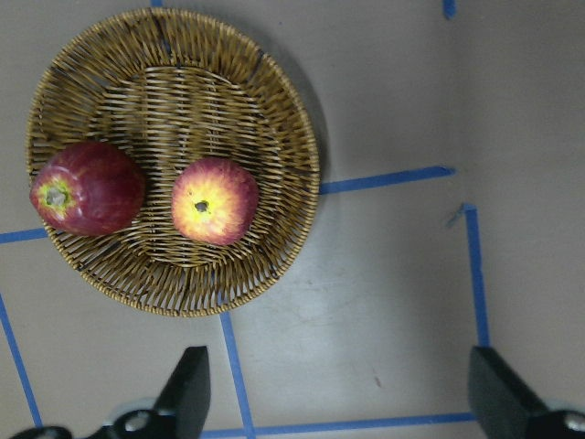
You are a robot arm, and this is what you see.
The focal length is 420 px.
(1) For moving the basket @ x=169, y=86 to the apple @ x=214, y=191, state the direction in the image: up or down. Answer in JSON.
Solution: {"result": "down"}
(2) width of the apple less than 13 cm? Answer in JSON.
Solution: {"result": true}
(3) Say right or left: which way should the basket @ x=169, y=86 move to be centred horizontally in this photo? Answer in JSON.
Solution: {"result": "right"}
